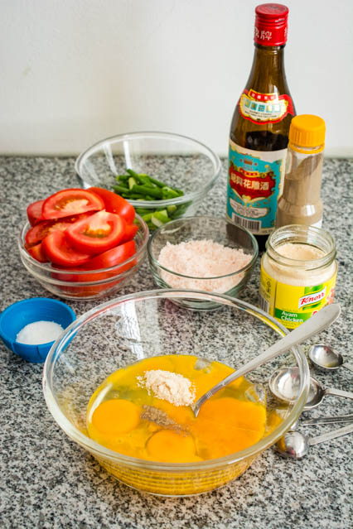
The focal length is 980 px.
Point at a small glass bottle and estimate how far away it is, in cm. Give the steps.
Pixel: (303, 173)
Opposite edges: (297, 223), (309, 114)
Size in pixels = sqrt((309 - 297)**2 + (223 - 114)**2) = 110 px
Real size ~ 10.5 cm
Depth = focal length * real size / size in pixels = 980 * 10.5 / 110 = 93.5 cm
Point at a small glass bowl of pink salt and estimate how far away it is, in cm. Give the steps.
Pixel: (202, 257)
Opposite edges: (148, 255), (255, 260)
Size in pixels = sqrt((255 - 148)**2 + (260 - 255)**2) = 107 px
Real size ~ 11.0 cm
Depth = focal length * real size / size in pixels = 980 * 11.0 / 107 = 100.7 cm
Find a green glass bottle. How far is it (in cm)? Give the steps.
Pixel: (261, 129)
Opposite edges: (259, 247), (274, 3)
Size in pixels = sqrt((274 - 259)**2 + (247 - 3)**2) = 244 px
Real size ~ 24.5 cm
Depth = focal length * real size / size in pixels = 980 * 24.5 / 244 = 98.4 cm
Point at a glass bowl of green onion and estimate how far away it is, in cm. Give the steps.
Pixel: (152, 173)
Opposite edges: (76, 161), (215, 181)
Size in pixels = sqrt((215 - 76)**2 + (181 - 161)**2) = 140 px
Real size ~ 16.9 cm
Depth = focal length * real size / size in pixels = 980 * 16.9 / 140 = 118.3 cm
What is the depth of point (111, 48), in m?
1.152
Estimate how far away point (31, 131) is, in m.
1.234
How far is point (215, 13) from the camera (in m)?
1.111
